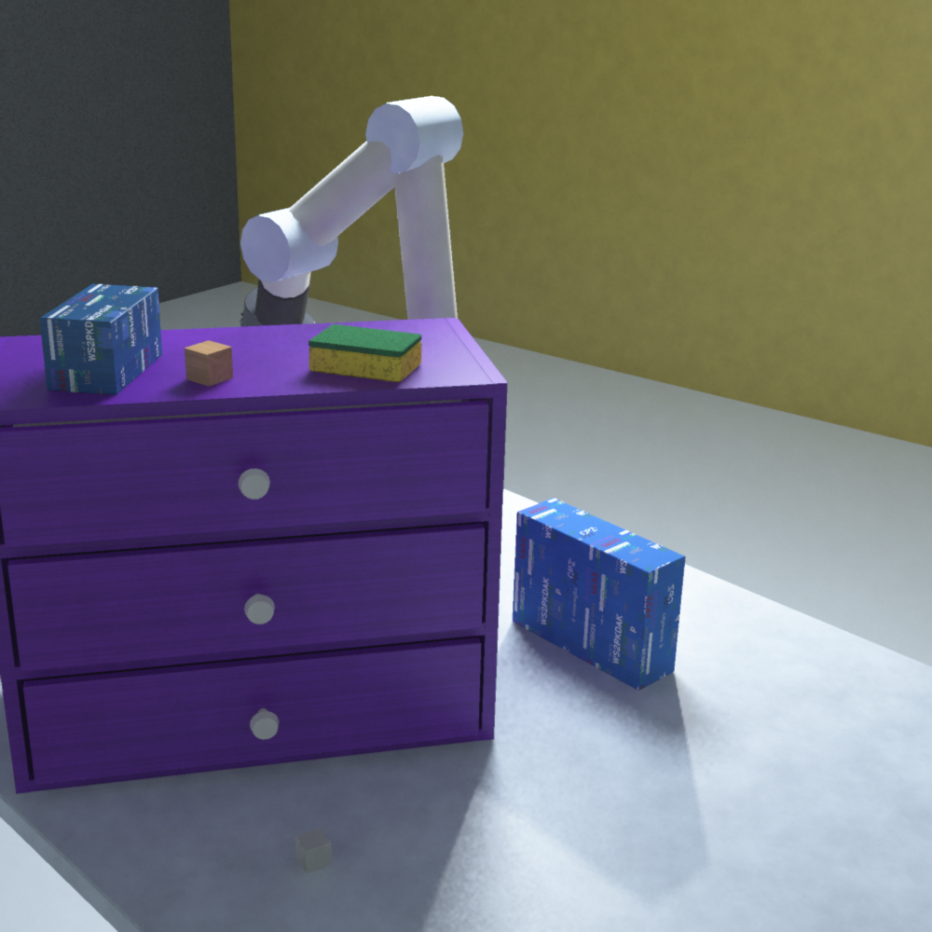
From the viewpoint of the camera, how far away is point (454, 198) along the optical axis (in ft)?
17.531

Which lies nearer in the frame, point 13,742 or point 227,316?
point 13,742

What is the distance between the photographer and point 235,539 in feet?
3.991

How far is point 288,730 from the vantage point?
129.6 centimetres

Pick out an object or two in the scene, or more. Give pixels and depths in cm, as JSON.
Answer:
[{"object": "box", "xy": [101, 338], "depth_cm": 114.3}]

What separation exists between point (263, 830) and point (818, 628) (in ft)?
2.434

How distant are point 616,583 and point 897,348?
328.8 centimetres

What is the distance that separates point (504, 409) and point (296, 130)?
15.747 feet

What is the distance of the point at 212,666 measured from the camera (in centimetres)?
125.4

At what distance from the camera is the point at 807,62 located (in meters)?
4.313

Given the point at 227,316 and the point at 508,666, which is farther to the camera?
the point at 227,316

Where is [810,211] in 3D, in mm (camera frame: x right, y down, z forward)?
(1176, -870, 4459)

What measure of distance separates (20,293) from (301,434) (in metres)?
4.446

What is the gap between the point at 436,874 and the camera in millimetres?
1175

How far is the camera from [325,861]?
1.178 meters

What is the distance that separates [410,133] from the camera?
1496 mm

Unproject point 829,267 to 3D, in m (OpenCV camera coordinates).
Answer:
(1.248, -0.679, 4.478)

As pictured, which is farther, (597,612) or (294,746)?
(597,612)
